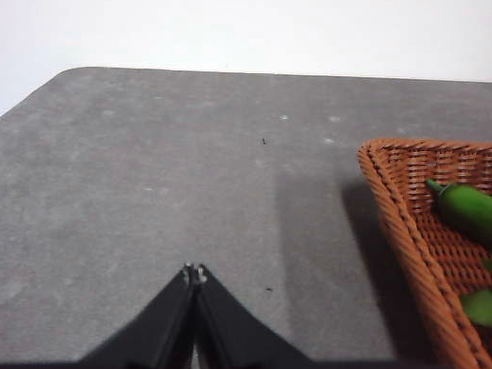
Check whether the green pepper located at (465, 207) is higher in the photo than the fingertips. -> yes
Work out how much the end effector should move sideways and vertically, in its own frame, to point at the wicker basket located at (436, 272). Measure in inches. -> right by 4.9 inches, down by 1.8 inches
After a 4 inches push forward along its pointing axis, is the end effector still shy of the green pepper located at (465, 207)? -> yes
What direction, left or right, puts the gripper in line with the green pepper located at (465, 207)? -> right
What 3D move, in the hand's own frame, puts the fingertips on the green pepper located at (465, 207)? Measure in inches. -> right by 8.0 inches, down by 2.1 inches, forward by 7.4 inches
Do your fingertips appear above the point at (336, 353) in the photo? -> yes
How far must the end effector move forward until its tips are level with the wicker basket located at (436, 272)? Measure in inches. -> 3.2 inches
